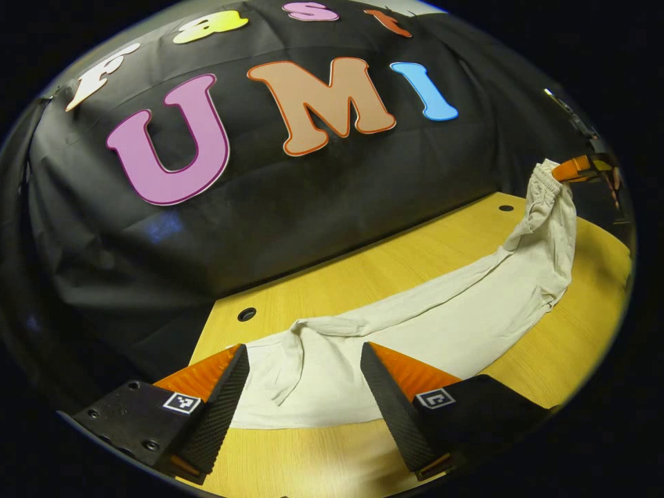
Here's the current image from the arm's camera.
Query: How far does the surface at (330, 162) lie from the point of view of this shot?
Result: 0.487 metres
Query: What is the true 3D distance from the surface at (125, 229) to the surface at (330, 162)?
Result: 0.530 metres
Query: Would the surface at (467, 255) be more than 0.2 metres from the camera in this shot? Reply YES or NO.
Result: YES
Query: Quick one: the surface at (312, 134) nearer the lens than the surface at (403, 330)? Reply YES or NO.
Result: NO
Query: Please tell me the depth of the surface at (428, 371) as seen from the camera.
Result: 0.095 metres
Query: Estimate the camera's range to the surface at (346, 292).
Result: 0.461 metres
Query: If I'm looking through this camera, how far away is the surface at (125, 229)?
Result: 0.349 metres
